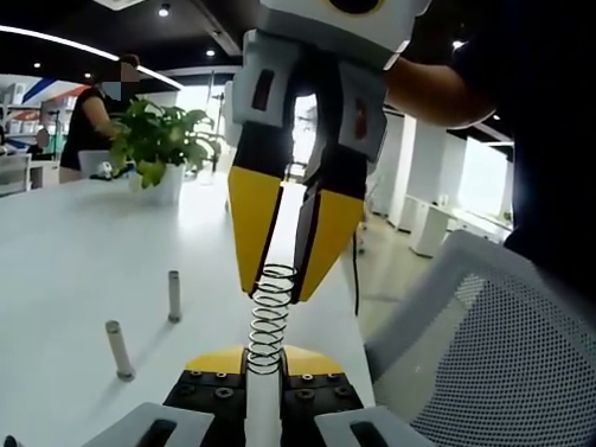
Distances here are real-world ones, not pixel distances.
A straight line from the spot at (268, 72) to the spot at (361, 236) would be 3.79 m long.
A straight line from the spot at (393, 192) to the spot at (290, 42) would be 5.32 m long.
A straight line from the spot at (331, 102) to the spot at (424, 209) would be 3.71 m long.
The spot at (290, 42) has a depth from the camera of 0.11 m.
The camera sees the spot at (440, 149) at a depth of 4.22 m.
